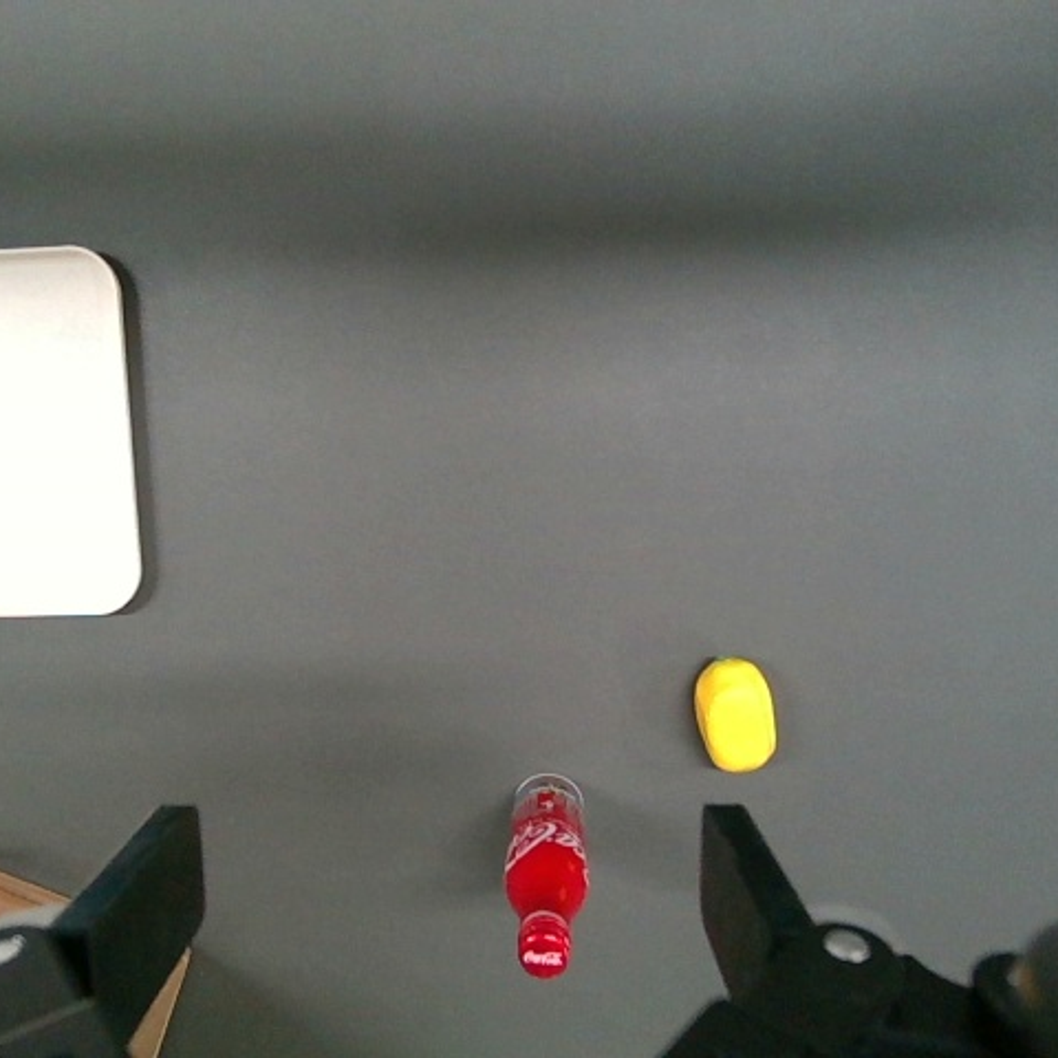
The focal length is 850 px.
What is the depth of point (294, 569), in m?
0.625
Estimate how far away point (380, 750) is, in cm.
63.6
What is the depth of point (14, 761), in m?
0.654
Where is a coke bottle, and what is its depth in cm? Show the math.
Position in the image: (545, 865)
Edges: (505, 876), (587, 876)
Apparent size = 587 − 505 = 82 px
Physical size ≈ 4.9 cm
Distance from the camera = focal length × physical size ÷ apparent size = 850 × 4.9 ÷ 82 = 50.8 cm
